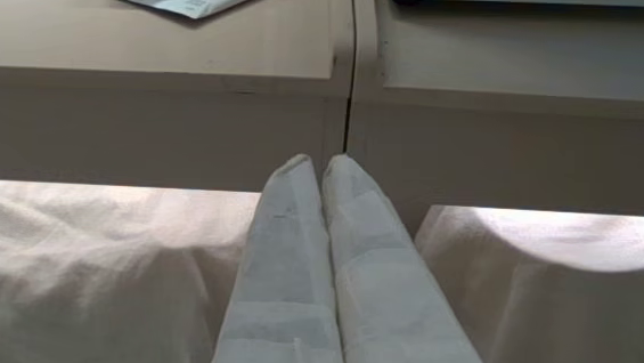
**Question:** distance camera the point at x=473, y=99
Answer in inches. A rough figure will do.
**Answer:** 20 in.

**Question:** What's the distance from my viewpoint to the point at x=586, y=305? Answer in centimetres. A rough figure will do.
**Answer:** 77 cm.

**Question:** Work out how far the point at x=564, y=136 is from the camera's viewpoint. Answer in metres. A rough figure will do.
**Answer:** 0.53 m.

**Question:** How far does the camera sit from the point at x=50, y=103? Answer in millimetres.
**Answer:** 511 mm.

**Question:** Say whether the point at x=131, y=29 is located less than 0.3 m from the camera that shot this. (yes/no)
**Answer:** No.

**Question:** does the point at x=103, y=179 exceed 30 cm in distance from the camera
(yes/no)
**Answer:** Yes.

